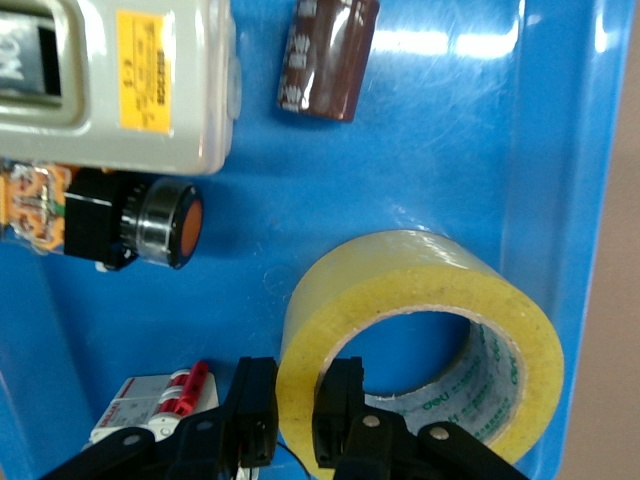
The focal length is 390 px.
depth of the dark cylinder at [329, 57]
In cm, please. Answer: 13.2
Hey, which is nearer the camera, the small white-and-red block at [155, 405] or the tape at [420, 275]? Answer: tape
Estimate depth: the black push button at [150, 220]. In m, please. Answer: 0.142
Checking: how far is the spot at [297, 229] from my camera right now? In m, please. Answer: 0.177
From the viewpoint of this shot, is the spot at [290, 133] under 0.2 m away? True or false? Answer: true
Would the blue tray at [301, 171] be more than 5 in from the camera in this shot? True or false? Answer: true
